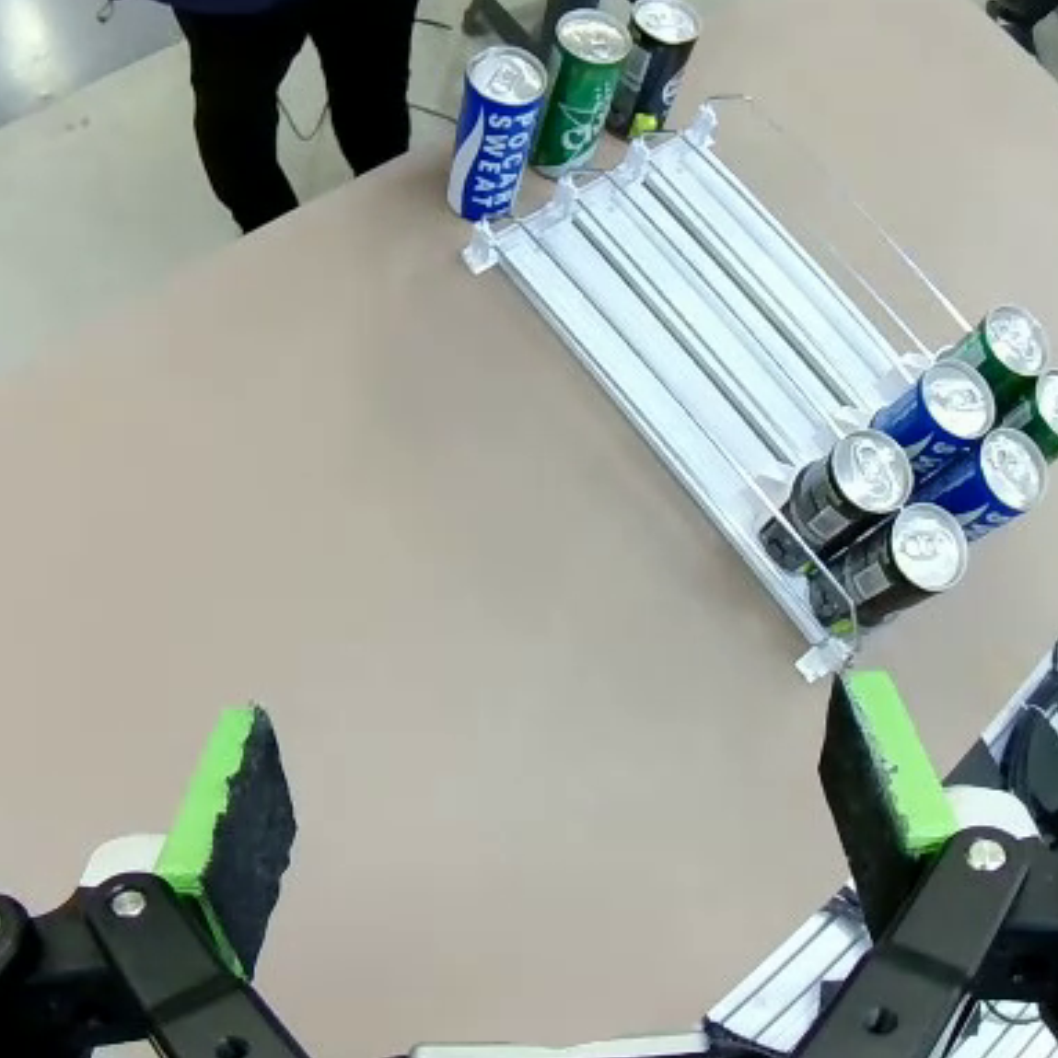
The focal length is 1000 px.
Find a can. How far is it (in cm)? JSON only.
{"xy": [506, 78], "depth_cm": 61.2}
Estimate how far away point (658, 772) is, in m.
0.580
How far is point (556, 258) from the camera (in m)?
0.708
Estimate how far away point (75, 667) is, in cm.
55.5
